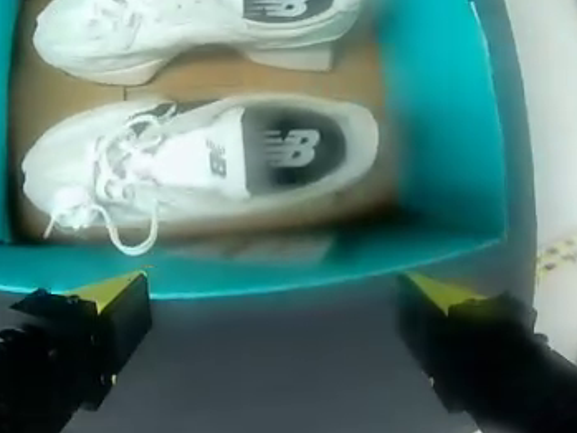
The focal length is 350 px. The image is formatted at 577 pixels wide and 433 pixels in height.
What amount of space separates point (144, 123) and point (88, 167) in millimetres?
53

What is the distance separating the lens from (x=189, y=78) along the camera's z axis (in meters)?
0.290

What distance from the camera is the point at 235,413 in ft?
1.134

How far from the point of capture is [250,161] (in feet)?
0.651

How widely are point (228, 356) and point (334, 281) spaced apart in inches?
8.36

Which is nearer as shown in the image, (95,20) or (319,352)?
(95,20)

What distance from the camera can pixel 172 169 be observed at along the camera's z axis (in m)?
0.206

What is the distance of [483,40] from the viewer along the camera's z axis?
0.568 ft

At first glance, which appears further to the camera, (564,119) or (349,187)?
(564,119)

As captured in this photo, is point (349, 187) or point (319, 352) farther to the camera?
point (319, 352)

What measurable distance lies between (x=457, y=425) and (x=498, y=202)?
1.343 ft

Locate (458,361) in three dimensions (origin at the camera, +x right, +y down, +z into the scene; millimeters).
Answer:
(43, 39, 76)

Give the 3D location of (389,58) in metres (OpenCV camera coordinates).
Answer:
(0.097, -0.146, 0.295)

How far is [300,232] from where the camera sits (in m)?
0.305

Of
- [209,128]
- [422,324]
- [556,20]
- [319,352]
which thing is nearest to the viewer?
[422,324]

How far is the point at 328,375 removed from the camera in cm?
35.6

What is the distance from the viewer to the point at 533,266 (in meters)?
0.391

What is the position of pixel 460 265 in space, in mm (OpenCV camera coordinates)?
(195, 63, 364)

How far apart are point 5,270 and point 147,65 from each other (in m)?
0.203

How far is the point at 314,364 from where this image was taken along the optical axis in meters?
0.351

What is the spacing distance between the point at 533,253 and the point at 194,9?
1.576ft

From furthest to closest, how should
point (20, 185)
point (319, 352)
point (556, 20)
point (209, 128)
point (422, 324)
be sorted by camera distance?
point (556, 20), point (319, 352), point (20, 185), point (209, 128), point (422, 324)

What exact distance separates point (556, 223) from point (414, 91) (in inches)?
63.49
